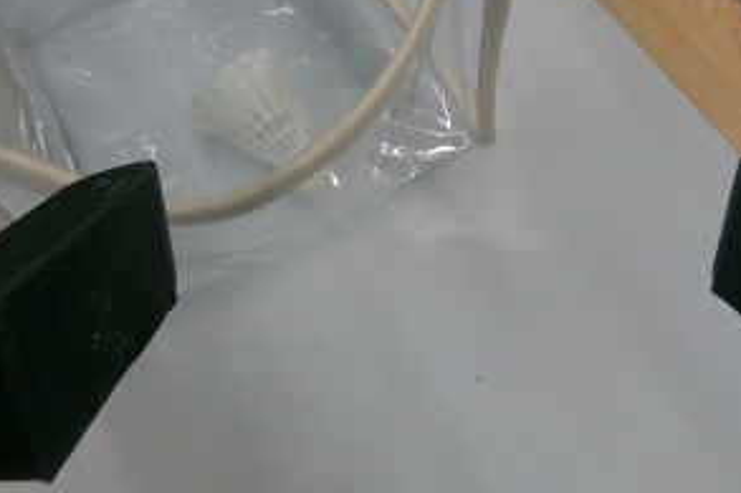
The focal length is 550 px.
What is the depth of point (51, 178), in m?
0.087
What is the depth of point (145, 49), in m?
0.356
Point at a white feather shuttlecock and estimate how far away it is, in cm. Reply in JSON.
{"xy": [246, 107], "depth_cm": 33.9}
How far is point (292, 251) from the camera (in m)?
0.309
